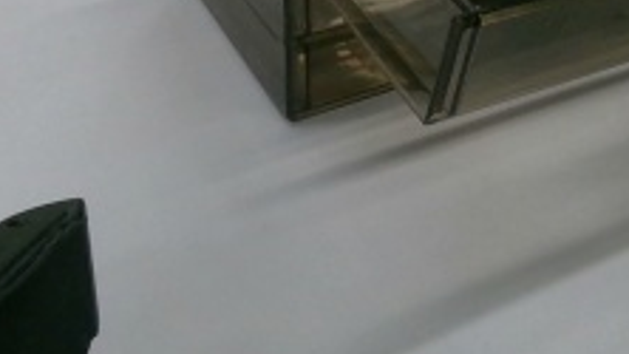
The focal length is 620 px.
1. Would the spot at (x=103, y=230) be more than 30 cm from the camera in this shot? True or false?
False
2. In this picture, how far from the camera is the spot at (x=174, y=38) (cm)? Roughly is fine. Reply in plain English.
Somewhere near 29 cm.
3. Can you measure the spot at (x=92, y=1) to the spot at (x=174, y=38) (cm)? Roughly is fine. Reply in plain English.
About 6 cm apart.
